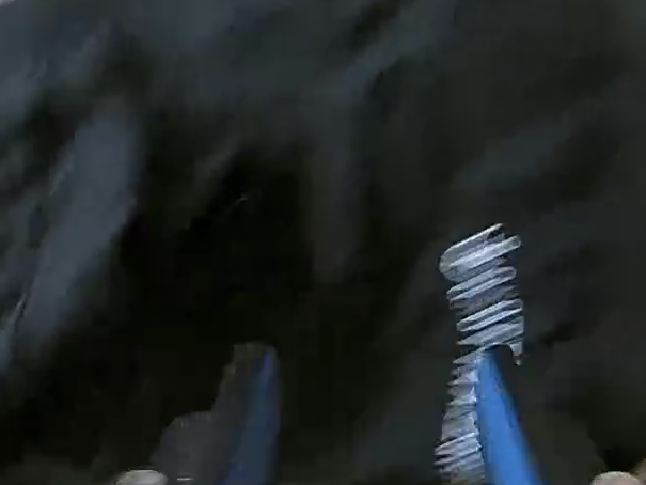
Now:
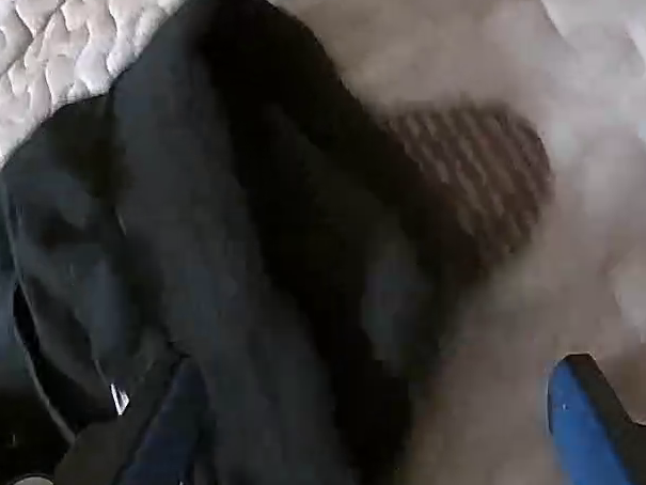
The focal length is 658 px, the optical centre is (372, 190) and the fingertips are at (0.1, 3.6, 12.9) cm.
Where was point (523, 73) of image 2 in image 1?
out of view
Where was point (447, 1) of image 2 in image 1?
out of view
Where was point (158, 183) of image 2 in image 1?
out of view
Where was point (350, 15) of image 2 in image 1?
out of view
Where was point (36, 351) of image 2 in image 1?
[371, 142]
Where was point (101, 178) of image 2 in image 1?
[593, 60]
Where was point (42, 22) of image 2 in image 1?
out of view
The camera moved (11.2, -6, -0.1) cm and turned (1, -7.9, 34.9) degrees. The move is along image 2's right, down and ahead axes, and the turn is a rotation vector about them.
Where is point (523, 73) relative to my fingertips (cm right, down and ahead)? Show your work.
Match in image 1: out of view, so can't triangulate
Depth by eye ≈ 13.7 cm
Right of the camera ≈ 3.3 cm
Down from the camera ≈ -2.5 cm
Offset = (right, down, depth) - fingertips = (3.3, -2.5, 13.7) - (0.1, 3.6, 12.9) = (3.2, -6.1, 0.8) cm
Between the fingers? no
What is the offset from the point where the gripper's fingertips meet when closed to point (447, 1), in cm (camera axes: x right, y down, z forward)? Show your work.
Match in image 1: out of view, so can't triangulate
Depth by eye ≈ 15.0 cm
Right of the camera = (x - centre x) · depth / focal length = (447 - 372) · 15.0 / 658 = 1.7 cm
Down from the camera = (y - centre y) · depth / focal length = (1 - 190) · 15.0 / 658 = -4.3 cm
Offset = (right, down, depth) - fingertips = (1.7, -4.3, 15.0) - (0.1, 3.6, 12.9) = (1.6, -7.9, 2.1) cm
Between the fingers? no
